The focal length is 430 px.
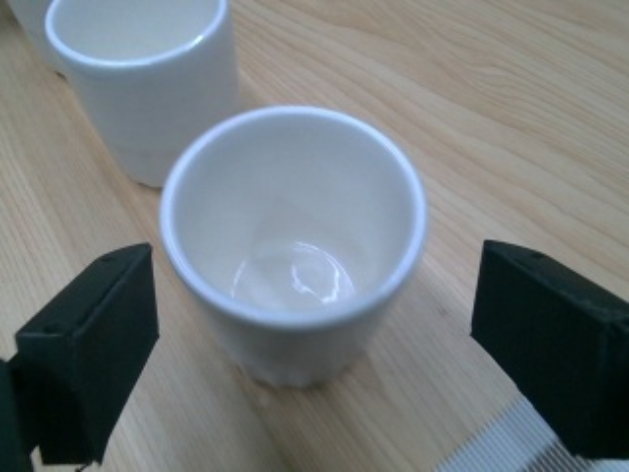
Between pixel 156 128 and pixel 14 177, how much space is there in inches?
3.63

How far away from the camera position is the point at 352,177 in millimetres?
136

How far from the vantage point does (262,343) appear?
10.7 centimetres

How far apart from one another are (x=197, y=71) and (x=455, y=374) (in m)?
0.135

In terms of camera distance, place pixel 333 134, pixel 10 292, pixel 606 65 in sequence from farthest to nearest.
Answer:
pixel 606 65 → pixel 10 292 → pixel 333 134

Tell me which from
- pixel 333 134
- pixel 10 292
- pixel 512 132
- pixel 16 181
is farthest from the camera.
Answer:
pixel 512 132

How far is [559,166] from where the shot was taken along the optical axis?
20.4 cm

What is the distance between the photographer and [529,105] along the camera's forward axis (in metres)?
0.223

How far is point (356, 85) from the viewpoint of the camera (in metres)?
0.226

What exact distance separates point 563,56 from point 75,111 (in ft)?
0.863

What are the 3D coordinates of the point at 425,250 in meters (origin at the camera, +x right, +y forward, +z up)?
(0.044, 0.177, -0.006)

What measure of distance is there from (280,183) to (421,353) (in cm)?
7.8

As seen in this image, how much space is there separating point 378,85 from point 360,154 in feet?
0.378

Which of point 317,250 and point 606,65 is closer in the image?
point 317,250

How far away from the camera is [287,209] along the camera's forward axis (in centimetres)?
15.6

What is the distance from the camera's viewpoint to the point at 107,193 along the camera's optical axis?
184mm

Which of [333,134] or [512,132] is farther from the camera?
[512,132]

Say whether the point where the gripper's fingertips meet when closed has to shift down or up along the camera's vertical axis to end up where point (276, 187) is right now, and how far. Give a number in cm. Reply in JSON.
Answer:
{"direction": "up", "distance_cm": 2.3}

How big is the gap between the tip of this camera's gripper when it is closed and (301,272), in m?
0.056

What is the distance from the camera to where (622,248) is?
0.601ft

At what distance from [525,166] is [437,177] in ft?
0.138

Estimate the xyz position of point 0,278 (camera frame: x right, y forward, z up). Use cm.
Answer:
(-12.7, 16.1, -1.7)

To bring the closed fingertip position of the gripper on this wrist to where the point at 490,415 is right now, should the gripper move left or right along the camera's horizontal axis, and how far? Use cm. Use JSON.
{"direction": "right", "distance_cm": 5.9}

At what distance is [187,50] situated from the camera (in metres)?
0.130

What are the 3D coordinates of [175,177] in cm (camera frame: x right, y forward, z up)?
(-3.7, 11.0, 1.5)

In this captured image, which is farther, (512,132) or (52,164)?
(512,132)

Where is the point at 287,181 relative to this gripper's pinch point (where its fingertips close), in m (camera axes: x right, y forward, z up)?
(-0.008, 0.032, 0.025)
